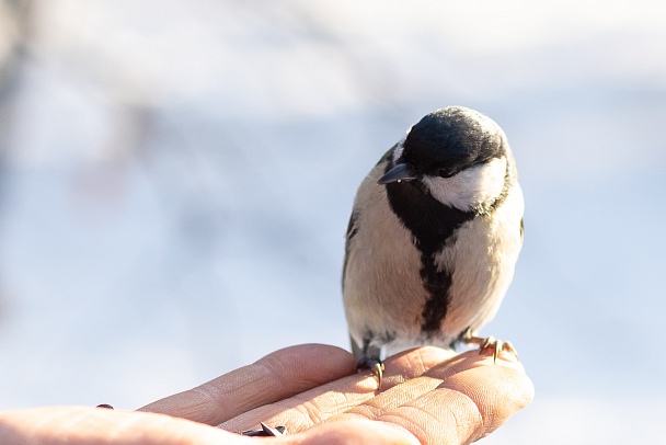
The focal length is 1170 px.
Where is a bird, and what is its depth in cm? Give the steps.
Location: (434, 240)
Opposite edges: (379, 385), (475, 111)
Apparent size = √((475 − 379)² + (385 − 111)²) = 290 px
Real size ≈ 8.6 cm
Depth = focal length × real size ÷ apparent size = 1170 × 8.6 ÷ 290 = 34.7 cm
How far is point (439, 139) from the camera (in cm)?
33.2
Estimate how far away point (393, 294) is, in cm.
35.5
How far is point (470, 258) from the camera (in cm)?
34.3
